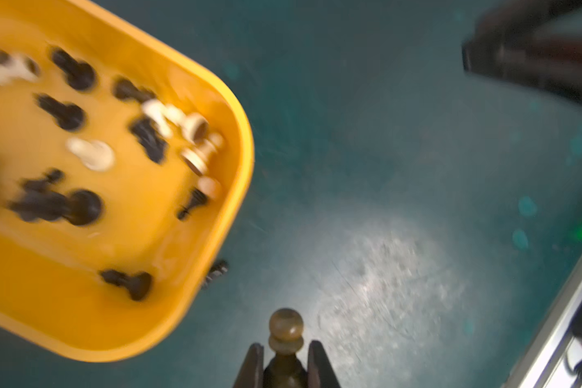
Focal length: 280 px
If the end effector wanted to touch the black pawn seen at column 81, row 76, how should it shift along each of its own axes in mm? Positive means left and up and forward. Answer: (149, 77, 159)
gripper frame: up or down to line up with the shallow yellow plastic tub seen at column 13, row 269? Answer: down
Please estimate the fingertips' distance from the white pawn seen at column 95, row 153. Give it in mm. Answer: 191
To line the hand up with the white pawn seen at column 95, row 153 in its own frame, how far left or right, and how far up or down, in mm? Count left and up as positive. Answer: (136, 31)
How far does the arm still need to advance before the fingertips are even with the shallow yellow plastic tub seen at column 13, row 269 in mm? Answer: 76
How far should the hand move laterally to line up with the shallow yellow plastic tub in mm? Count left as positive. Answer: 171
